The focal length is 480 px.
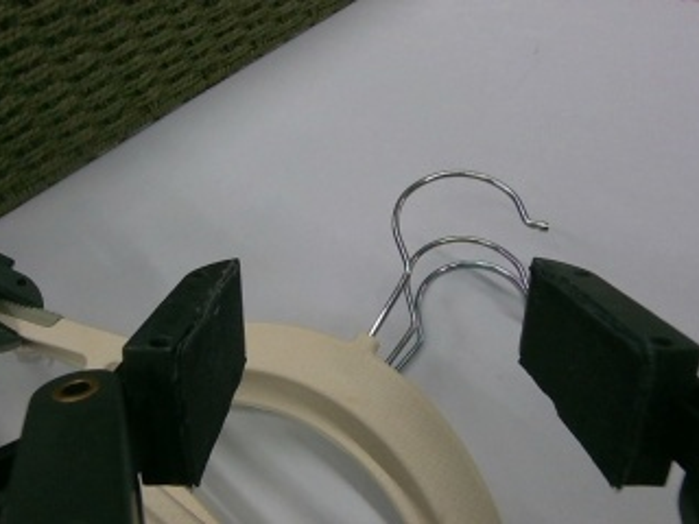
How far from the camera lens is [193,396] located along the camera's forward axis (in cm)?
7.3

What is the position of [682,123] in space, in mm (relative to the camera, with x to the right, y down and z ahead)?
(171, -71, 245)

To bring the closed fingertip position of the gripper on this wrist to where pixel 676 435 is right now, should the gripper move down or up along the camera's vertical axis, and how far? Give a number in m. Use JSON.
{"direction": "down", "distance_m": 0.019}

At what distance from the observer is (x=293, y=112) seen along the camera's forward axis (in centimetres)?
31.5

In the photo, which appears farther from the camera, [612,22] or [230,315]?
[612,22]

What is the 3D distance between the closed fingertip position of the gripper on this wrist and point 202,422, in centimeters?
5.1

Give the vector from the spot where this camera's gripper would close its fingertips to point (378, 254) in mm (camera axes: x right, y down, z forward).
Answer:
(7, -10, 113)

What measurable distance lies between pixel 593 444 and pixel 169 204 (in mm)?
255

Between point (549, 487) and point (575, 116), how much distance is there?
0.650ft

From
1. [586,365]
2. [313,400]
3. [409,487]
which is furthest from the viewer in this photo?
[313,400]

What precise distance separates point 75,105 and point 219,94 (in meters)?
0.096

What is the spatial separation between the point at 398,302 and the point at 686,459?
0.467ft

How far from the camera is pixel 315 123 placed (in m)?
0.303

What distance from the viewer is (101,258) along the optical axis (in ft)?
0.844

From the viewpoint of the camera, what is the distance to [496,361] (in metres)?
0.182

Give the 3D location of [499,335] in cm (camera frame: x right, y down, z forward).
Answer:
(5.9, 2.9, 18.8)

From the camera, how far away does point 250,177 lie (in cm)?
28.0

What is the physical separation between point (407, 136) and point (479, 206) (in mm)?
71

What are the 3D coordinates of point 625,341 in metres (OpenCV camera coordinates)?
(0.041, 0.012, 0.071)

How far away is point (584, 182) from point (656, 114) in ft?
0.219

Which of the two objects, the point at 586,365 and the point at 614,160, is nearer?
the point at 586,365

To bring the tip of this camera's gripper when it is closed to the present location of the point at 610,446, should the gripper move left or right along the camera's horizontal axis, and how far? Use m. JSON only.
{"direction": "right", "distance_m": 0.034}

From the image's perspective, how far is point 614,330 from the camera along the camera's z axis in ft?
0.240

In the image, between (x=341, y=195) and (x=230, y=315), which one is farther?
(x=341, y=195)

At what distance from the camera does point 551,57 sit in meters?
0.303

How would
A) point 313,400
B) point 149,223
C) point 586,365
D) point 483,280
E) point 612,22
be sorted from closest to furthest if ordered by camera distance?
point 586,365 < point 313,400 < point 483,280 < point 149,223 < point 612,22

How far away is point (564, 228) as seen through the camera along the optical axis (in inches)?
8.51
